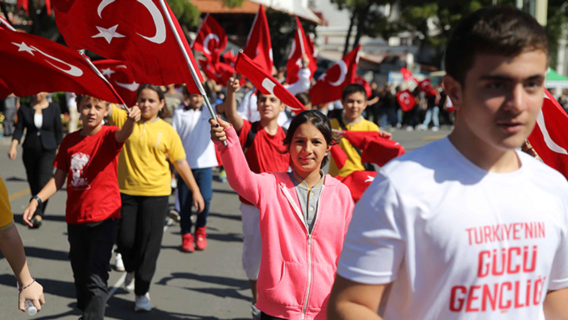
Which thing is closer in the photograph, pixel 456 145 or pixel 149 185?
pixel 456 145

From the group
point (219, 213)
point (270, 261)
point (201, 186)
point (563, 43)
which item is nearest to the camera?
point (270, 261)

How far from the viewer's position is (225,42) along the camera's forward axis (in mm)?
11836

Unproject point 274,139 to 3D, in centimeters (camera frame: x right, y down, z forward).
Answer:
(-8, -17, 518)

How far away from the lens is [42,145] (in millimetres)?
8242

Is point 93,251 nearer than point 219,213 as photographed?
Yes

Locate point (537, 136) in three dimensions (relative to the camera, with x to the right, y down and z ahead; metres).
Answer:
(1.43, -0.13, 3.60)

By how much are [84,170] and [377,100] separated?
52.2ft

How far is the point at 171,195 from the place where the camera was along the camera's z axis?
11.1 m

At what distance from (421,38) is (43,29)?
2985 centimetres

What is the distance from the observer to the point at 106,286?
4.46 m

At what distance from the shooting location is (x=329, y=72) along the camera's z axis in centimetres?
820

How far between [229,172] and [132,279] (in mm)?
3058

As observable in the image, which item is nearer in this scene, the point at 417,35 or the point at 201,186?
the point at 201,186

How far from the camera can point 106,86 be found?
371cm

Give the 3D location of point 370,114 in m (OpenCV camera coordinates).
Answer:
(3.85, -2.05, 28.48)

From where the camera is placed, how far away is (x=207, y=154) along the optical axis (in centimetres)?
757

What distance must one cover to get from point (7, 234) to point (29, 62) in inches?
43.9

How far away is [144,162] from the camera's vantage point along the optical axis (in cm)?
561

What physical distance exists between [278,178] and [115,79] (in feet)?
5.60

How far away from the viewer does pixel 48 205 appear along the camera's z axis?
995 cm

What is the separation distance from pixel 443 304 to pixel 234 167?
5.60 feet

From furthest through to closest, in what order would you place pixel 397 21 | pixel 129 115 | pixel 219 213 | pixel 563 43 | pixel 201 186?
pixel 563 43
pixel 397 21
pixel 219 213
pixel 201 186
pixel 129 115
